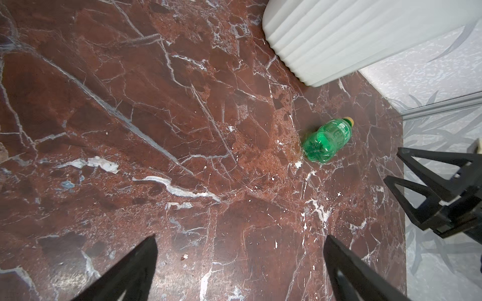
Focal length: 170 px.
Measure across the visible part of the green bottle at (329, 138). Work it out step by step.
Actual span ≈ 6.5 cm
Opposite edges: (319, 128), (340, 148)
Span in the image = √((340 - 319)² + (148 - 128)²) = 29 px
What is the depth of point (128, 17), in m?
0.238
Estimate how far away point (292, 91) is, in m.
0.387
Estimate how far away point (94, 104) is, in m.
0.208
